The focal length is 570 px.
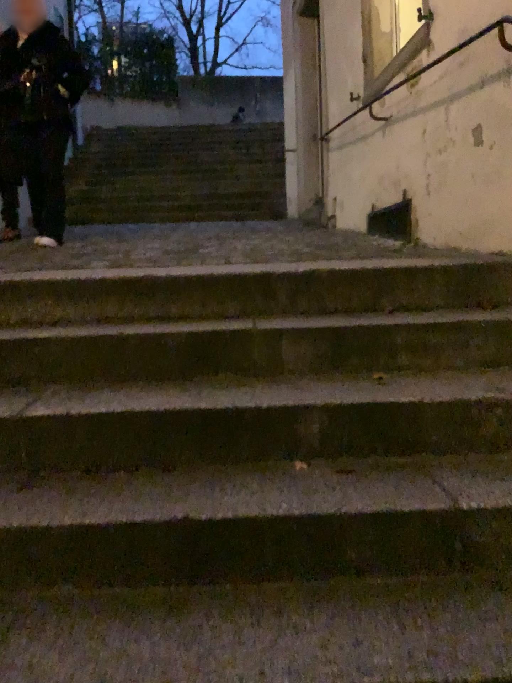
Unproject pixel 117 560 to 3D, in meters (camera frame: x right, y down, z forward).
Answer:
(-0.30, 0.49, 1.25)

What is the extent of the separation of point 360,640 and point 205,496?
1.46ft

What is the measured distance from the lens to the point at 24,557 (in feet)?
4.10

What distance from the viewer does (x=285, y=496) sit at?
1.31m

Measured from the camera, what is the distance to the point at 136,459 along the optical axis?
152 centimetres

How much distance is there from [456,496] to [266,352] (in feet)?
2.39

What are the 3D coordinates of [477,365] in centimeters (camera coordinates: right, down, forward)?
(68, 10, 175)

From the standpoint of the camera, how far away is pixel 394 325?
1.88 m

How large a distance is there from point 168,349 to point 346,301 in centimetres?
68

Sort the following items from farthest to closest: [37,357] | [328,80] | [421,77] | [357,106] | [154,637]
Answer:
1. [328,80]
2. [357,106]
3. [421,77]
4. [37,357]
5. [154,637]

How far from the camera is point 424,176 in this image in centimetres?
301

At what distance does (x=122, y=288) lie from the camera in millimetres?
2107

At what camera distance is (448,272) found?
6.84 ft

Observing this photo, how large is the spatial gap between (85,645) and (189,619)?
20cm

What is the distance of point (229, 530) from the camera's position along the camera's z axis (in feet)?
4.06

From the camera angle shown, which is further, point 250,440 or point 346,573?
point 250,440

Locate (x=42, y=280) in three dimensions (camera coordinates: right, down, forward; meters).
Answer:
(-0.80, -0.20, 2.15)

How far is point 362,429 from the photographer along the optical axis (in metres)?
1.52

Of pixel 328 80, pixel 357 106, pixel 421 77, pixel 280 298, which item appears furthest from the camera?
pixel 328 80

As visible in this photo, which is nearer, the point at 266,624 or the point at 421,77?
the point at 266,624

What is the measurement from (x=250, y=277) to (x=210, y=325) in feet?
1.15

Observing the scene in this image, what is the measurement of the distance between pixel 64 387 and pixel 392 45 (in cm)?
334

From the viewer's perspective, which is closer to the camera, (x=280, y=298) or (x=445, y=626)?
(x=445, y=626)
